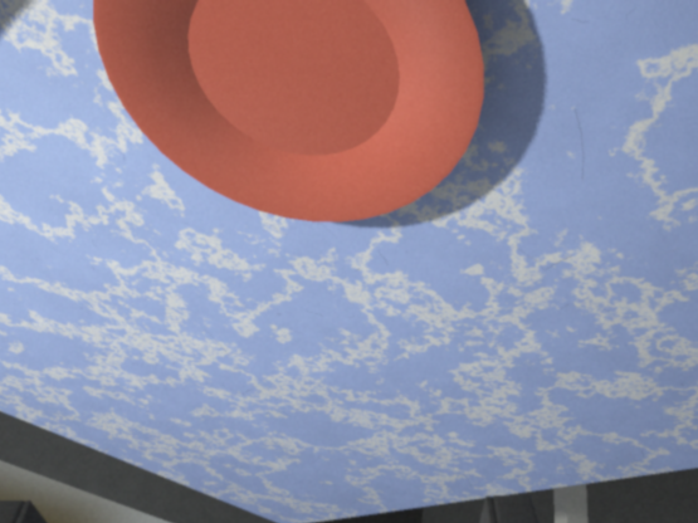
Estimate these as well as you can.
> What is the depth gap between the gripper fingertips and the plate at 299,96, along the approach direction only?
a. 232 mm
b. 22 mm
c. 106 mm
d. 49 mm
a
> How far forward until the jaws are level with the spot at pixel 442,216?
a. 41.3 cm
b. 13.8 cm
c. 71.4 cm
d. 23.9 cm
d
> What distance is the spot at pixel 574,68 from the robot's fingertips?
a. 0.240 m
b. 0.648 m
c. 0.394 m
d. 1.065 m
a
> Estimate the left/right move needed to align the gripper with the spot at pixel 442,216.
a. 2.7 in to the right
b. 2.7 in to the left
a
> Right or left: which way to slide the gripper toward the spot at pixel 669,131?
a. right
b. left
a
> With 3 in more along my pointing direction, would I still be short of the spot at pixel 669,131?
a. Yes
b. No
a
